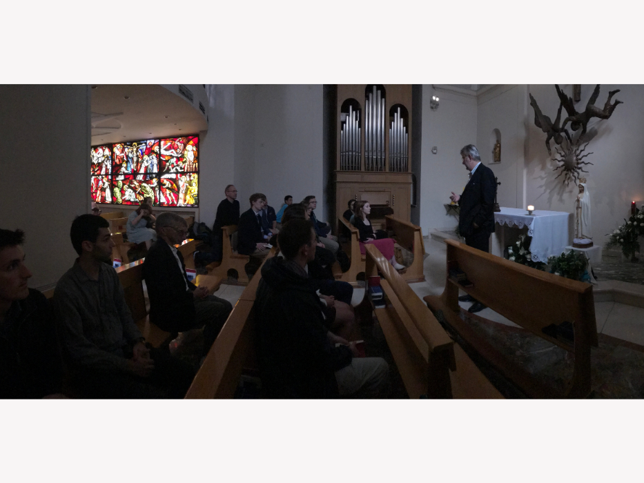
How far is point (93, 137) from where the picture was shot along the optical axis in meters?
2.54

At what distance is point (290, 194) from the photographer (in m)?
3.47

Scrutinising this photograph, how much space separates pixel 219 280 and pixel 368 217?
80.0 inches

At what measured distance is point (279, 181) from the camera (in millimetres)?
3476

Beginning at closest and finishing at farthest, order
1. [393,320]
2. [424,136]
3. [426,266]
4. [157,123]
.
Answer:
[393,320], [157,123], [426,266], [424,136]

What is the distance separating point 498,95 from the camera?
423 centimetres

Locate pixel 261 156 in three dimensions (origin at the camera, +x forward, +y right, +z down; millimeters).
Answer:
(3522, -608, -866)

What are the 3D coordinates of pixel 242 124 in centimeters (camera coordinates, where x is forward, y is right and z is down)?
(383, -86, -129)

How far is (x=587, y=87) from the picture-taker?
470 centimetres

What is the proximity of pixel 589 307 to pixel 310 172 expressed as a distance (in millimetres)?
2685

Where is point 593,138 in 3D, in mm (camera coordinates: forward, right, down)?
(4435, 3679, -1394)

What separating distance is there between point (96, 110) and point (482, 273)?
3388mm

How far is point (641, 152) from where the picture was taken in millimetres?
3396

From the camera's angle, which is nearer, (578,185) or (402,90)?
(578,185)

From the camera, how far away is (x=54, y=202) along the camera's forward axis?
1504 millimetres

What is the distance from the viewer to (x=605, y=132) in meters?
4.19

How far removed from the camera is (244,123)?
3.79m

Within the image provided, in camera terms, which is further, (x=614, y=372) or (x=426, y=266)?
(x=426, y=266)

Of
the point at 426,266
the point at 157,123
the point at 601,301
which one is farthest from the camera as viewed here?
the point at 426,266

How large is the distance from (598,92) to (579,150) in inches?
29.7

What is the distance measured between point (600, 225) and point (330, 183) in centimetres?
340

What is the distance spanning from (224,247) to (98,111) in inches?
62.7

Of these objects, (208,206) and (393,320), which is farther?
(208,206)
